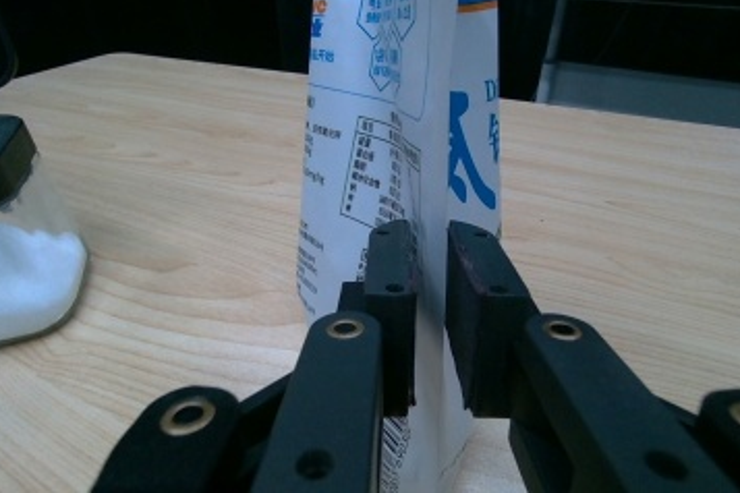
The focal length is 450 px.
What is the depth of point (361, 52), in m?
0.120
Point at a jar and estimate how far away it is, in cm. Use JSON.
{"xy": [17, 245], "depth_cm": 21.1}
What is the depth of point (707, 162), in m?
0.334
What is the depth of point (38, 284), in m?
0.205
